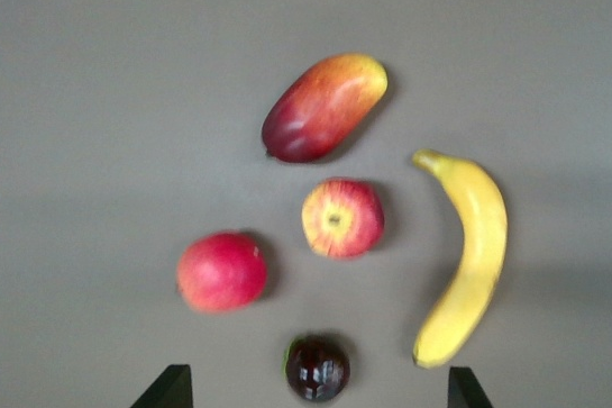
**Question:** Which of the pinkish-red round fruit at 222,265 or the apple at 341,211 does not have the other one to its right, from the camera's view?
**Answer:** the apple

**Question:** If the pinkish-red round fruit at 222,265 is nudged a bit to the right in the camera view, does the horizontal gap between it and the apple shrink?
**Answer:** yes

